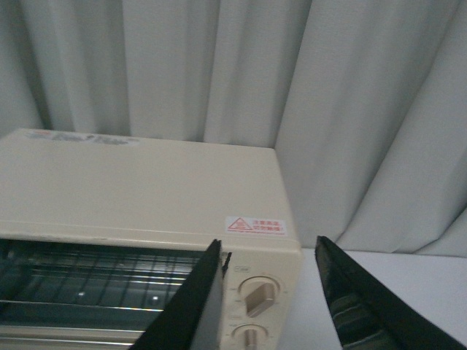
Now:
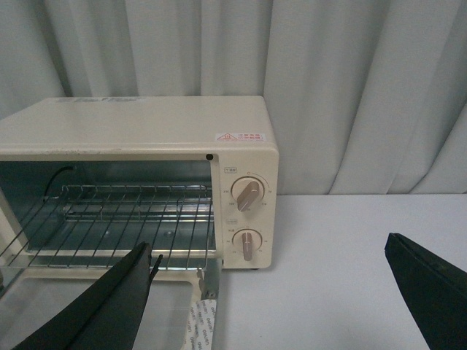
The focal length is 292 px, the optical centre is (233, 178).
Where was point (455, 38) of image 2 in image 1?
out of view
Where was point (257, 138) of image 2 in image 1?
[276, 229]
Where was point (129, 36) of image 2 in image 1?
[126, 68]
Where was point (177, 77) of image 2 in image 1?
[179, 120]
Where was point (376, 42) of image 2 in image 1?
[410, 106]
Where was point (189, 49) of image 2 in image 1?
[196, 91]
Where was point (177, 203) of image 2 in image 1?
[167, 262]
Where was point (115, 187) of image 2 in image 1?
hidden
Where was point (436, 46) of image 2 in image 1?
out of view
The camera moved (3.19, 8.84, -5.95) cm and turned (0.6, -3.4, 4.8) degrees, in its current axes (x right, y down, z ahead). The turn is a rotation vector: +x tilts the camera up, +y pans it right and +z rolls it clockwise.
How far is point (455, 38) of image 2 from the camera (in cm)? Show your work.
Match in image 1: out of view, so can't triangulate
Depth: about 40.4 cm
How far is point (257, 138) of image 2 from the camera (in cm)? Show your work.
Match in image 1: (276, 229)
Lens distortion: small
Corrected for the turn = (276, 229) rotated by (-0.6, 3.4, -4.8) degrees = (298, 228)
Shift in y = 228 - 138 = 90 px
Pixels from centre = 228 - 178 = 50 px
Depth = (focal length * move down - pixels from centre * move ahead) / shift = (292 * 8.84 - 50 * (-5.95)) / 90 = (2581.28 - (-297.5)) / 90 = 2878.78 / 90 = 32.0 cm
